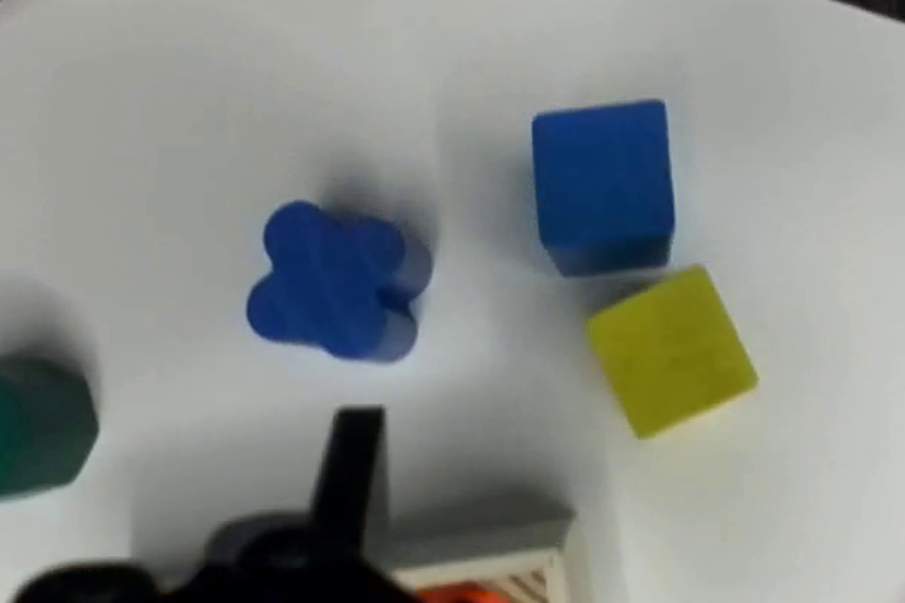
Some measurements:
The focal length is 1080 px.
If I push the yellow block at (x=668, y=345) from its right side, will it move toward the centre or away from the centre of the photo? toward the centre
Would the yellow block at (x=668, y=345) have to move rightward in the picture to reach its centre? no
